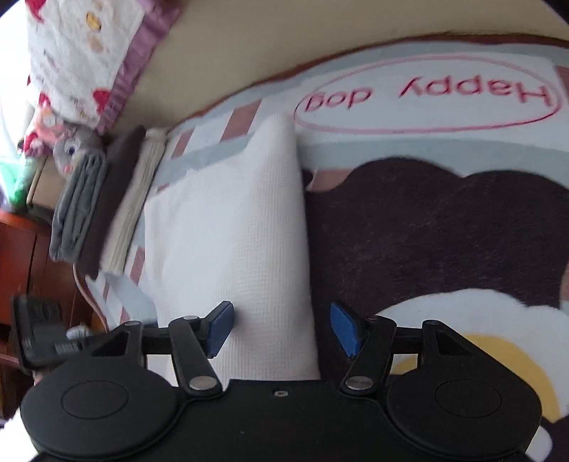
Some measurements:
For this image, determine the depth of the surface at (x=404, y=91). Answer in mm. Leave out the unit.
183
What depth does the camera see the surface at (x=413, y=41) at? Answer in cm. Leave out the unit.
18.5
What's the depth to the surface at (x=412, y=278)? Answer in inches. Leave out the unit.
5.9
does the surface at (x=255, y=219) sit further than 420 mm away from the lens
no
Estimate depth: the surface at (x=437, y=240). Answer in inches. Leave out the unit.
5.7
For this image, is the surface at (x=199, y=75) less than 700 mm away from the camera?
yes
